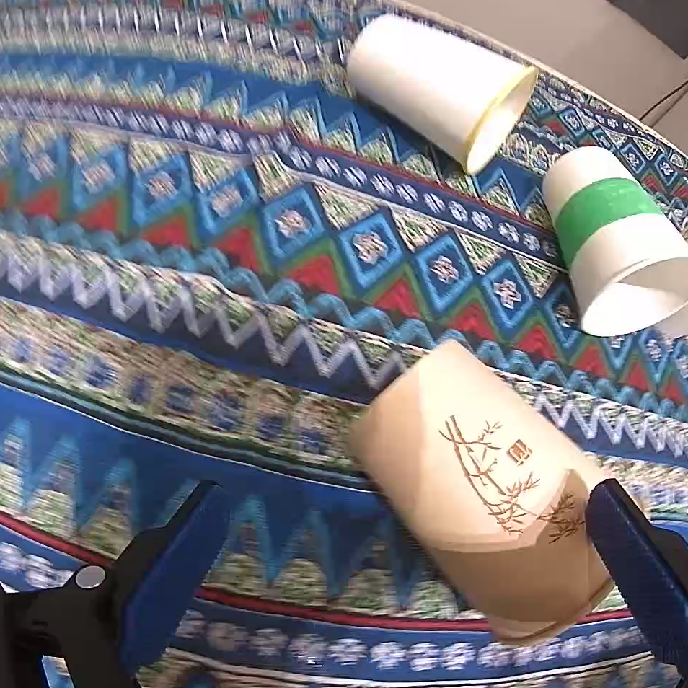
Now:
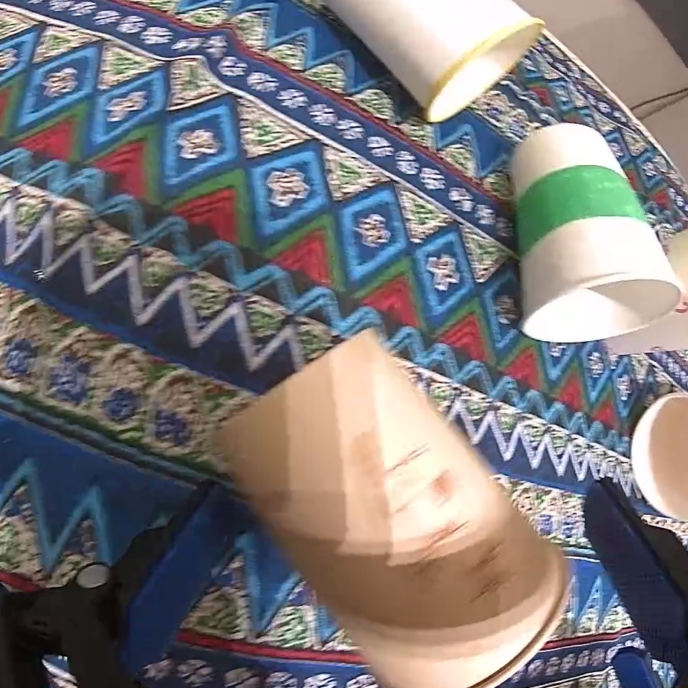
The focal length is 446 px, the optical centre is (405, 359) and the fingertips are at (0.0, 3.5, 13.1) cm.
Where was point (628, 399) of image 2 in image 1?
out of view
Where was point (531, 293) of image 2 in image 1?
[580, 297]
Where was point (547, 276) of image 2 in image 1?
[589, 279]
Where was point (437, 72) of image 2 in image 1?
[464, 131]
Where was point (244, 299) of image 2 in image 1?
[354, 336]
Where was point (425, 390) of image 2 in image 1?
[512, 388]
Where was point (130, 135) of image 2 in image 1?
[236, 222]
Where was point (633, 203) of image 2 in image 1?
[647, 201]
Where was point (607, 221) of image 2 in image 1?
[626, 221]
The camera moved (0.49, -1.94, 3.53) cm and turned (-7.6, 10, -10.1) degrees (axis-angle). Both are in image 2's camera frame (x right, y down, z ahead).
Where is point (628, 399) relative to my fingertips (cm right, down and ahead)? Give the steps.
Same point in image 1: out of view, so can't triangulate
Estimated depth ≈ 25.0 cm
Right of the camera ≈ 13.8 cm
Down from the camera ≈ 2.4 cm
Offset = (right, down, depth) − fingertips = (13.8, 2.4, 25.0) − (0.0, 3.5, 13.1) = (13.8, -1.1, 11.9) cm
Between the fingers? no
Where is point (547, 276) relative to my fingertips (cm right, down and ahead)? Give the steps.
Same point in image 1: (589, 279)
Lens distortion: noticeable, but triangulation still works here
With the camera's turn undone = (589, 279) rotated by (7.6, -10, 10.1) degrees = (523, 249)
Disparity in y = 249 − 276 = -27 px
Pixels from centre = 249 − 359 = -110 px
Depth = (focal length × move down − pixels from centre × move ahead) / disparity = (446 × (-1.94) − (-110) × 3.53) / (-27) = (-865.24 − (-388.3)) / (-27) = -476.94 / (-27) = 17.7 cm
Right of the camera ≈ 5.9 cm
Down from the camera ≈ -3.5 cm
Offset = (right, down, depth) − fingertips = (5.9, -3.5, 17.7) − (0.0, 3.5, 13.1) = (5.9, -7.0, 4.6) cm
Between the fingers? no
